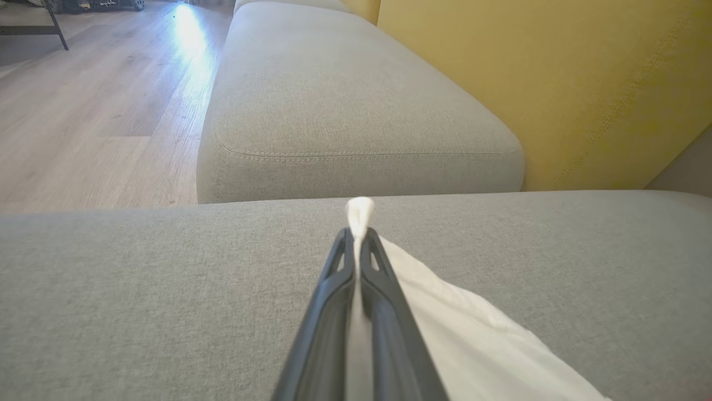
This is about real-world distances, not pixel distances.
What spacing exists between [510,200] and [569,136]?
29.5 cm

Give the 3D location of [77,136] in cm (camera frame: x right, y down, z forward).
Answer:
(-91.3, -24.7, 84.7)

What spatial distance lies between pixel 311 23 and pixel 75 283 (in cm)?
90.7

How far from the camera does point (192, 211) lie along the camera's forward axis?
0.223 m

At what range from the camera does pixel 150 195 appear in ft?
2.400

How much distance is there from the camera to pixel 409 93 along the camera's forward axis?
1.649 ft

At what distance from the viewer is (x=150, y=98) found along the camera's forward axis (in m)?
1.097

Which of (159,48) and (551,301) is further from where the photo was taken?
(159,48)

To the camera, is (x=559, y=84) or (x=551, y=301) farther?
(x=559, y=84)

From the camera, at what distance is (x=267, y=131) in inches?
14.50

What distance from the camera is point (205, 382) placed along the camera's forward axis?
127 millimetres

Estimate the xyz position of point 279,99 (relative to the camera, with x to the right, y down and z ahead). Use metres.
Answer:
(-0.117, -0.171, 0.414)

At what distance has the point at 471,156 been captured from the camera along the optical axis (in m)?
0.445

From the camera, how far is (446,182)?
1.437 feet

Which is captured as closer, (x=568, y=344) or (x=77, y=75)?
(x=568, y=344)

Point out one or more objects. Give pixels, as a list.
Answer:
- white sleeve [479,335]

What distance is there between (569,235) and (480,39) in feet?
1.919

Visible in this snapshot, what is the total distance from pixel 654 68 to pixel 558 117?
0.138 metres
